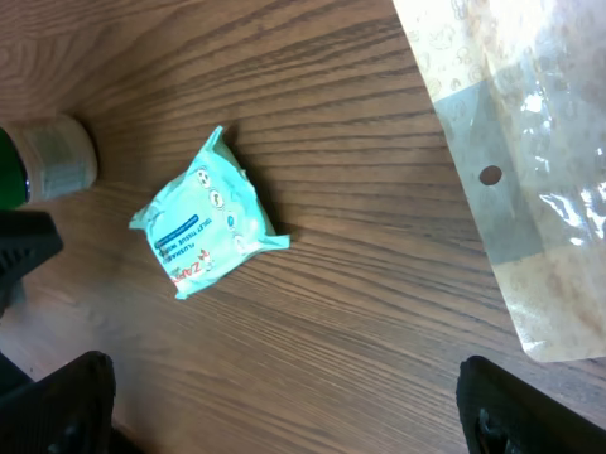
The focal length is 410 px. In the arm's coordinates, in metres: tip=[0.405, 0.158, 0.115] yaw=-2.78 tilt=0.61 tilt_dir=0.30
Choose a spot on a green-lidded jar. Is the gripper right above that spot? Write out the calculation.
Green-lidded jar: pixel (24, 162)
Where the gripper would land: (449, 218)
Error right in the picture ~ -0.294 m
Error up in the picture ~ -0.004 m
Picture right, in the arm's axes = (cos(yaw), sin(yaw)) = (cos(-2.78), sin(-2.78)) = (-0.935, -0.354)
Picture up, in the arm's axes = (-sin(yaw), cos(yaw)) = (0.354, -0.935)
Move = error right * picture right + error up * picture up = -0.294 * (-0.935, -0.354) + (-0.004) * (0.354, -0.935) = (0.273, 0.108) m
Goal = tip + move = (0.405, 0.158) + (0.273, 0.108) = (0.678, 0.266) m
Length of the move = sqrt(0.273**2 + 0.108**2) = 0.294 m
Lined up (within 0.02 m)? 0.294 >= 0.02, so no
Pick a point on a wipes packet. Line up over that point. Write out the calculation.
Wipes packet: pixel (203, 221)
Where the gripper would land: (449, 218)
Error right in the picture ~ -0.135 m
Error up in the picture ~ -0.025 m
Picture right, in the arm's axes = (cos(yaw), sin(yaw)) = (cos(-2.78), sin(-2.78)) = (-0.935, -0.354)
Picture up, in the arm's axes = (-sin(yaw), cos(yaw)) = (0.354, -0.935)
Move = error right * picture right + error up * picture up = -0.135 * (-0.935, -0.354) + (-0.025) * (0.354, -0.935) = (0.117, 0.071) m
Goal = tip + move = (0.405, 0.158) + (0.117, 0.071) = (0.522, 0.229) m
Length of the move = sqrt(0.117**2 + 0.071**2) = 0.137 m
Lined up already (within 0.02 m)? 0.137 >= 0.02, so no
